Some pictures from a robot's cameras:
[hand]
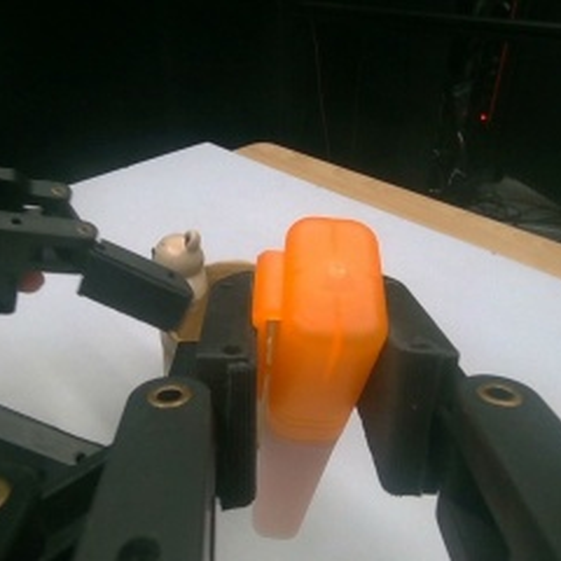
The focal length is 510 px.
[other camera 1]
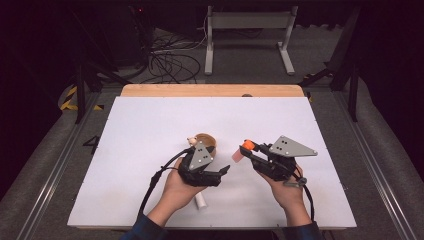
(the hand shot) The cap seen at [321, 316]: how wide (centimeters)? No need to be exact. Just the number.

2

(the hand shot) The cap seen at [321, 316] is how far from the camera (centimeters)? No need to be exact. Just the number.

8

